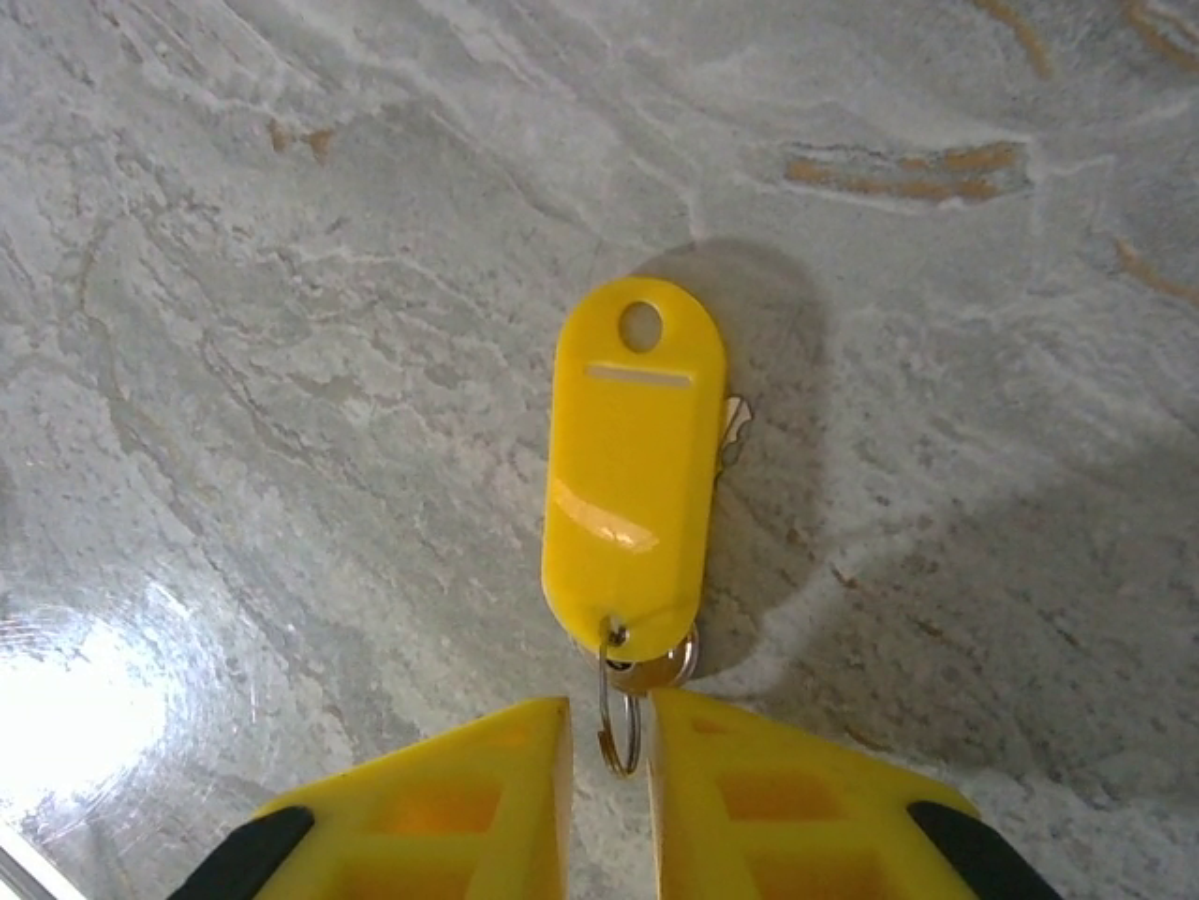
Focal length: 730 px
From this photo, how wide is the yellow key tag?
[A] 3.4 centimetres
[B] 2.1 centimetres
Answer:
B
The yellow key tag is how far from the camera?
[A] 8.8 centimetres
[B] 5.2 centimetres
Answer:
A
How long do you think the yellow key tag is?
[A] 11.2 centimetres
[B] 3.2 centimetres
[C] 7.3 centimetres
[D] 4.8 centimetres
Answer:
D
